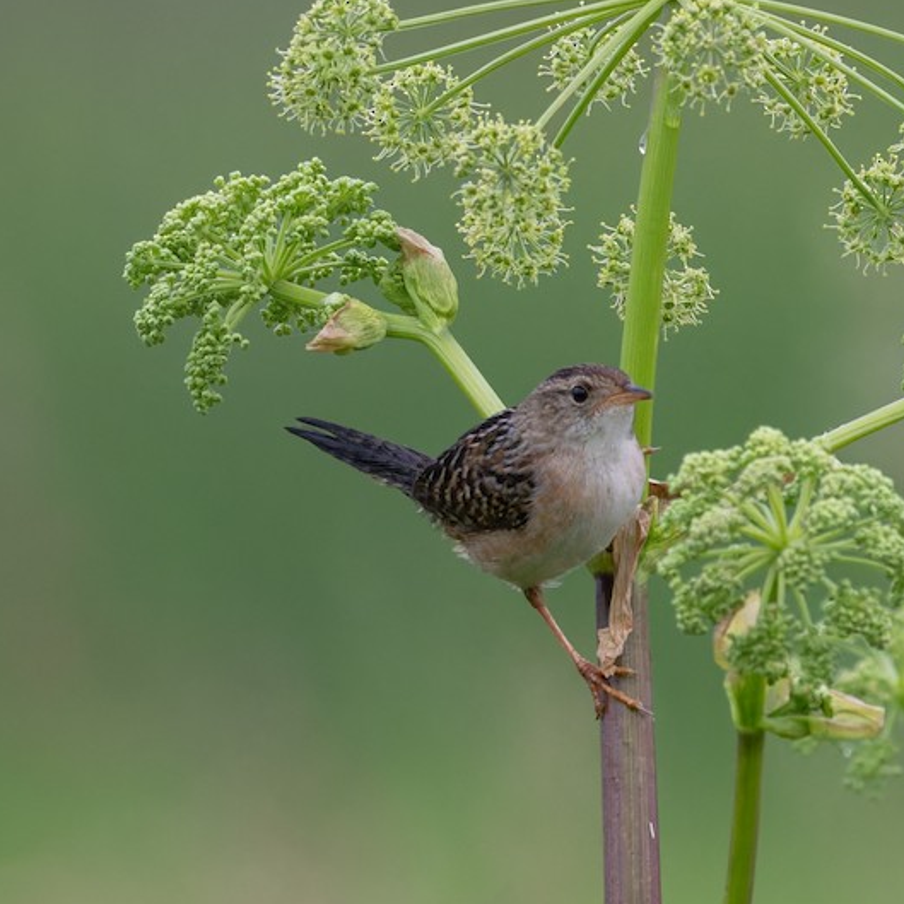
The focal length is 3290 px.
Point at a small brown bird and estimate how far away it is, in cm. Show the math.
Location: (523, 487)
Edges: (286, 429), (629, 516)
Span in pixels = sqrt((629 - 286)^2 + (516 - 429)^2) = 354 px
True span ≈ 9.5 cm
Depth = focal length * true span / span in pixels = 3290 * 9.5 / 354 = 88.3 cm
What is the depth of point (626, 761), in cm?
81.7
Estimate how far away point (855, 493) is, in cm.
78.6
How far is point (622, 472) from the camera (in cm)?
85.1
